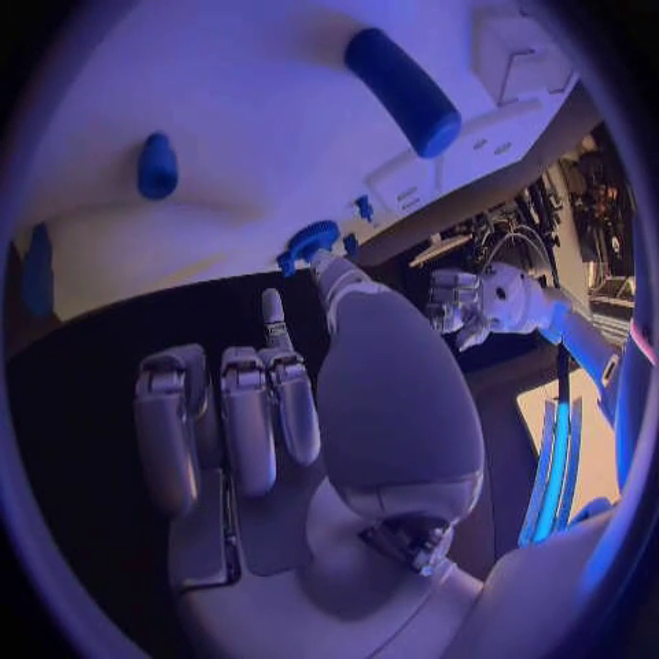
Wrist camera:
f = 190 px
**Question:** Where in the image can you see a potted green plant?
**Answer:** Not in frame

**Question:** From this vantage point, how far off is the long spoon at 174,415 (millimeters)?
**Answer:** Not found

